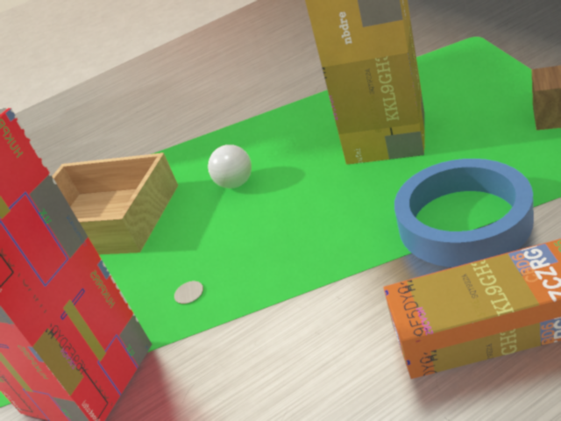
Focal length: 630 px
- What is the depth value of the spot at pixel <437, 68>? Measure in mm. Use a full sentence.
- The spot at pixel <437, 68> lies at roughly 674 millimeters from the camera.
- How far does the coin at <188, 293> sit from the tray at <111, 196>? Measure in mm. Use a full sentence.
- Between the tray at <111, 196> and the coin at <188, 293>, the distance is 198 millimeters.
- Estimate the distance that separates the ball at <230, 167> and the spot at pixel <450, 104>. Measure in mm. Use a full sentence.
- The 3D distance between the ball at <230, 167> and the spot at pixel <450, 104> comes to 225 millimeters.
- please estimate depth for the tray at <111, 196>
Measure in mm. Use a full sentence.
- In camera coordinates, the tray at <111, 196> has a depth of 644 millimeters.
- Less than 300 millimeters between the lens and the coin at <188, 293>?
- no
